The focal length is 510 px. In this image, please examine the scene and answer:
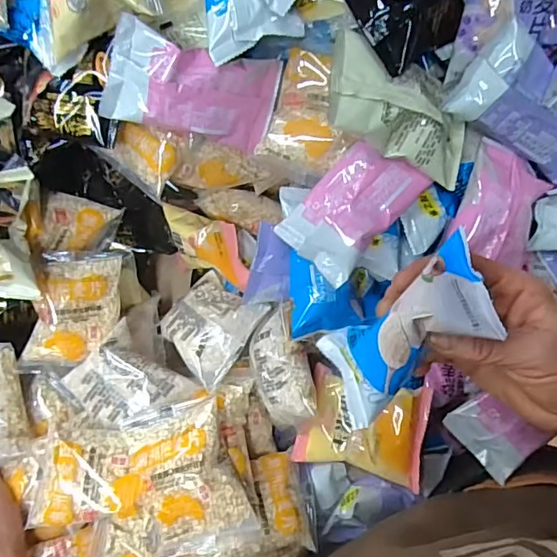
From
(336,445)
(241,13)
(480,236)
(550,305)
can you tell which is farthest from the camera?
(336,445)

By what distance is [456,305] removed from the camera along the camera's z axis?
26.1cm

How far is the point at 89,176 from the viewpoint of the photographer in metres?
0.461

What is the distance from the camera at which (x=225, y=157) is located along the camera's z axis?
411mm

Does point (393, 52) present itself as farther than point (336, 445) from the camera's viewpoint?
No

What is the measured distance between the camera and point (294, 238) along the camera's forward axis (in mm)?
382

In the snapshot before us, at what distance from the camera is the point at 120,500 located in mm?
390

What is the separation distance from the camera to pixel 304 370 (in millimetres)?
406

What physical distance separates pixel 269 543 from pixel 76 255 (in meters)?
0.276

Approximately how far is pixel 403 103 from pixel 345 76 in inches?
1.64

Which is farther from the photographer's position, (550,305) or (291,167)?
(291,167)

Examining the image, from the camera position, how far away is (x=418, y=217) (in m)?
0.377

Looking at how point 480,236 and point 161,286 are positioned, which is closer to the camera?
point 480,236

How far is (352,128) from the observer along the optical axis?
325 mm

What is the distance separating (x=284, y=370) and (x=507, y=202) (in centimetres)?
20.7

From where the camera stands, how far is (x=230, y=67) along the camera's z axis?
35.4 centimetres

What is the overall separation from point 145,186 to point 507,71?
10.43 inches

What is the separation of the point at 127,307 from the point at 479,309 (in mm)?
325

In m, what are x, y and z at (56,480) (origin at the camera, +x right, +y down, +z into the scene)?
(-0.169, 0.154, 0.388)

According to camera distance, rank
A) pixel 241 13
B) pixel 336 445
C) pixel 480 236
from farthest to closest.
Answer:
1. pixel 336 445
2. pixel 480 236
3. pixel 241 13

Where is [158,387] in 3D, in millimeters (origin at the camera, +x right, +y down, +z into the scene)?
(-96, 87, 408)

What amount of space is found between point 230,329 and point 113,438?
0.125m

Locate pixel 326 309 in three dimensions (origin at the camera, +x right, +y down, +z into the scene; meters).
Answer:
(0.038, 0.025, 0.402)
